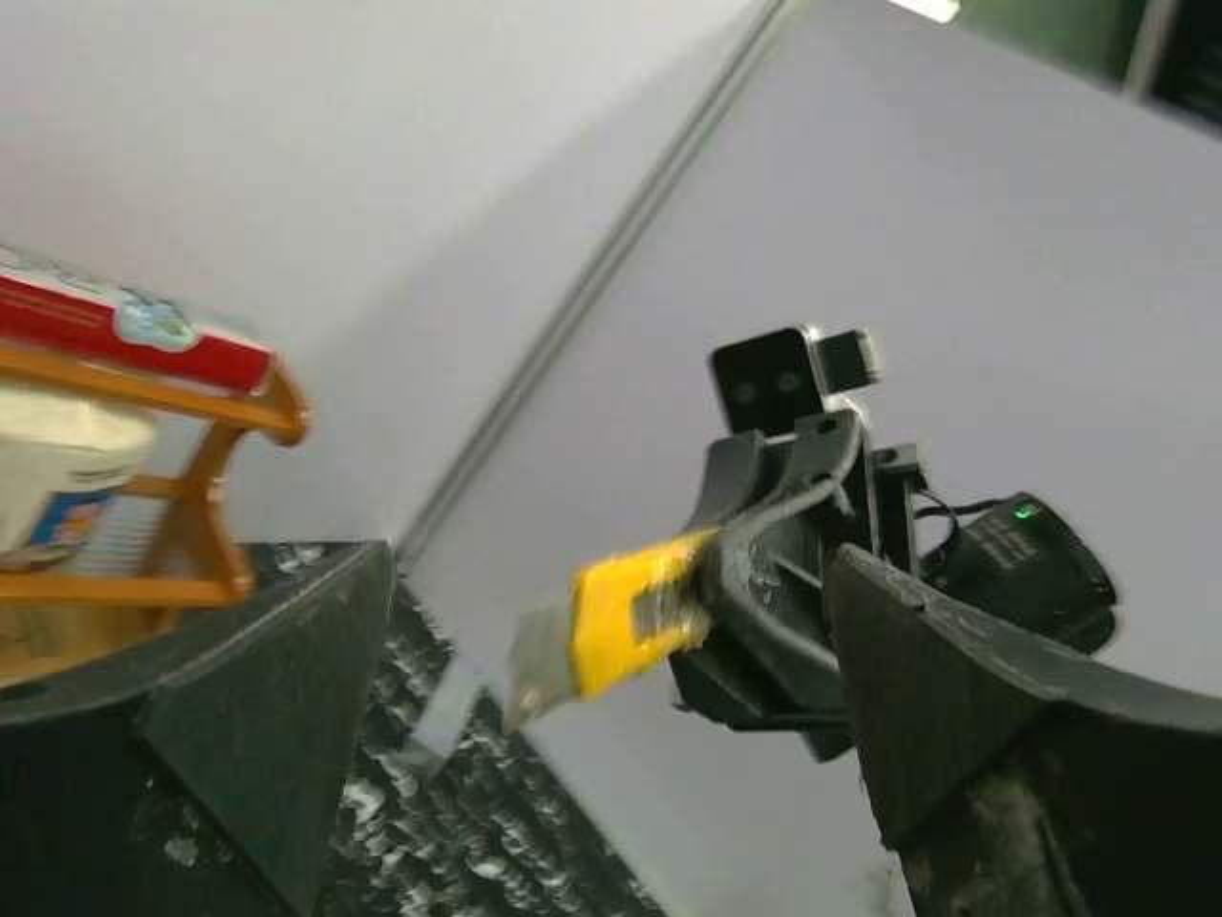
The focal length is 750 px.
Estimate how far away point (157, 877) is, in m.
0.075
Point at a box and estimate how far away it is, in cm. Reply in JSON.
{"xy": [65, 310], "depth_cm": 44.3}
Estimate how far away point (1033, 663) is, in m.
0.087
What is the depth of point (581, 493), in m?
0.986
